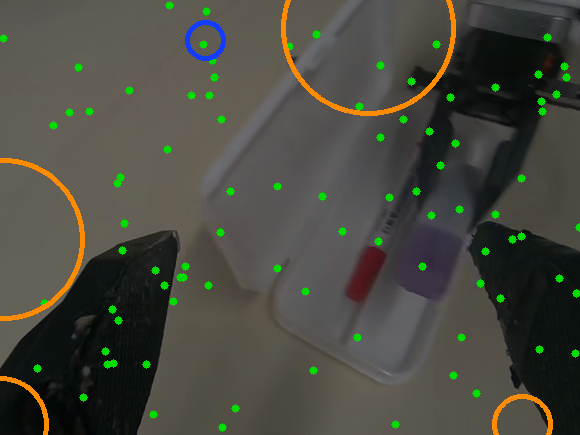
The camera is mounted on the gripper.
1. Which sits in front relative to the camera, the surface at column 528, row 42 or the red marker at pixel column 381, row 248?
The surface at column 528, row 42.
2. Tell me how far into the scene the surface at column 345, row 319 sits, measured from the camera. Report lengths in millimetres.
About 246 millimeters.
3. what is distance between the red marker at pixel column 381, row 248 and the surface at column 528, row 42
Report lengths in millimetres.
About 128 millimeters.
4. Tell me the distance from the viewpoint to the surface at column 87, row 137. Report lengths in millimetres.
About 302 millimeters.
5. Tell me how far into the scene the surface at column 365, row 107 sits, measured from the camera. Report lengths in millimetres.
About 307 millimeters.
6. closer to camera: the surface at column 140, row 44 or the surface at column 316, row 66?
The surface at column 316, row 66.
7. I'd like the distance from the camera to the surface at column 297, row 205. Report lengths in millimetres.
About 254 millimeters.
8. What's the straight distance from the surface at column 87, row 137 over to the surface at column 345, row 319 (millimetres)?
About 213 millimeters.
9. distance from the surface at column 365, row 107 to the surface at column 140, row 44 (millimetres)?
About 192 millimeters.
